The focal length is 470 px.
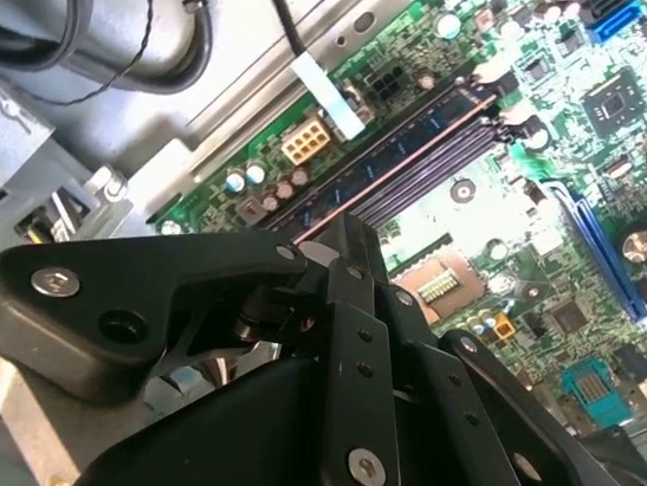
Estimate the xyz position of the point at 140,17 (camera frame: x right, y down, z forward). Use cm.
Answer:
(-7.4, -9.1, 19.0)

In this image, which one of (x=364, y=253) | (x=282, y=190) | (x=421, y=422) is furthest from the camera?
(x=282, y=190)

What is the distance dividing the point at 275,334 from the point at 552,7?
15.6 centimetres

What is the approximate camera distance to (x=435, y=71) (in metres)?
0.189

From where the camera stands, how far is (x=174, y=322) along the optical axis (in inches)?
3.61

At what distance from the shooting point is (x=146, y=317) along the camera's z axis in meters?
0.073

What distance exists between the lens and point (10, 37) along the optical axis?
17.2 centimetres

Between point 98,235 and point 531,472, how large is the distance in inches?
6.56

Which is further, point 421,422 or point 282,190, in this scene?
point 282,190

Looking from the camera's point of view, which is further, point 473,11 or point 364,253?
point 473,11

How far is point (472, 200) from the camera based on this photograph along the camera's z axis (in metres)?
0.219

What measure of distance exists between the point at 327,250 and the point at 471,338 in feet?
0.152

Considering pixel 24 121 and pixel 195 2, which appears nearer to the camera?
pixel 24 121

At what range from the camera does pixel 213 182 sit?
21.2 centimetres

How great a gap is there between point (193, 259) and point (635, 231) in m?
0.221

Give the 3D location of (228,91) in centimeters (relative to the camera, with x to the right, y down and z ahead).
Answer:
(-4.1, -6.6, 20.6)

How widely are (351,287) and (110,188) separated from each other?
118mm

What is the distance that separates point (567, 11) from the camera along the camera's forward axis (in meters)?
0.170

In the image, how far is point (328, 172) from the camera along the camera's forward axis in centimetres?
20.3

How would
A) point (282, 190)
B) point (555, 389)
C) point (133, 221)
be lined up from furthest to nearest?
point (555, 389), point (133, 221), point (282, 190)

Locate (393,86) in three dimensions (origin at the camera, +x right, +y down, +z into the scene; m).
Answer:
(0.027, -0.060, 0.181)

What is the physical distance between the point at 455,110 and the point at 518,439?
0.116 metres

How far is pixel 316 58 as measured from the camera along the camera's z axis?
7.71 inches
